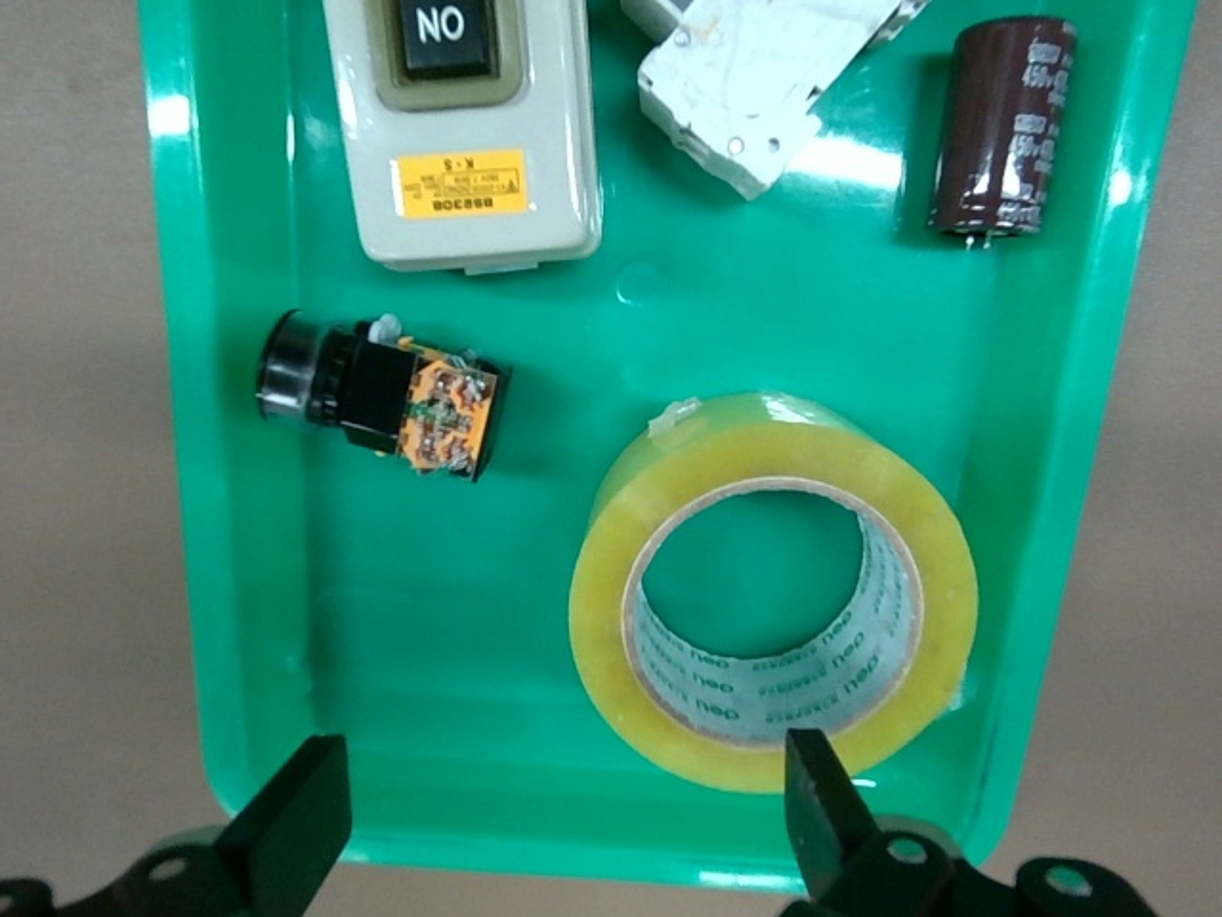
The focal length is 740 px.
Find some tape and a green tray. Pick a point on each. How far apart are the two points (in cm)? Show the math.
Tape: at (871, 679), depth ≈ 21.3 cm
Green tray: at (816, 291), depth ≈ 22.4 cm
Offset across the image ≈ 11.5 cm
Depth offset = 22.4 − 21.3 = 1.1 cm
Total distance = √(offset across the image² + depth offset²) = √(11.5² + 1.1²) = 11.6 cm
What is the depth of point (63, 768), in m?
0.277
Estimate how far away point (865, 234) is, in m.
0.219
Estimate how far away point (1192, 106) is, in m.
0.208
